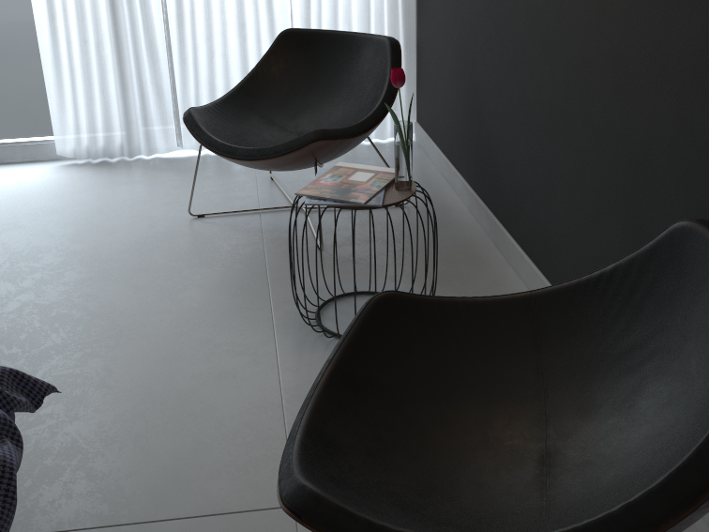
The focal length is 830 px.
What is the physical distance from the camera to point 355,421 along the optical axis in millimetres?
1595

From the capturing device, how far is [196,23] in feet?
12.9

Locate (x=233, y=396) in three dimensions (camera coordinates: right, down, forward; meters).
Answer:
(-0.33, 0.35, 2.26)

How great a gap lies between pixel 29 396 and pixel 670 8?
1.50 meters

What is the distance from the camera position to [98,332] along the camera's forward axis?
2.58 metres

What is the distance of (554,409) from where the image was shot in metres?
1.62

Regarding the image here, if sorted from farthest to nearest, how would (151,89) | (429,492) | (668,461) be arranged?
(151,89)
(429,492)
(668,461)

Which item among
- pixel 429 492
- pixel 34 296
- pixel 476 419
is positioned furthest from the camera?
pixel 34 296

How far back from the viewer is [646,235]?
195 cm

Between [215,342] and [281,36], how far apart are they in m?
1.60

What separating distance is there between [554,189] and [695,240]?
100cm

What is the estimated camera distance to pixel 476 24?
310 centimetres

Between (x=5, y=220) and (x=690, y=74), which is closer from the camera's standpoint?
(x=690, y=74)

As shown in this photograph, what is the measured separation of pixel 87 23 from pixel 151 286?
1.69m

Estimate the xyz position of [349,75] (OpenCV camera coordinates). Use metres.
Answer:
(-0.02, -0.81, 3.47)

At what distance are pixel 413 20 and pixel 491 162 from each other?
4.34 ft

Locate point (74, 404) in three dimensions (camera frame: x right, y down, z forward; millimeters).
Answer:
(-753, 373, 2232)

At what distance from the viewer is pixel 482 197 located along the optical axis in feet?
10.6

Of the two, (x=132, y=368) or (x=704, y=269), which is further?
(x=132, y=368)

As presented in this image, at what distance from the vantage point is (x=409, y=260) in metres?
3.01

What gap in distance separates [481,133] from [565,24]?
0.91 m

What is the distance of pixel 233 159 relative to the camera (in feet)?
10.0

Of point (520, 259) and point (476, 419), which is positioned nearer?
point (476, 419)
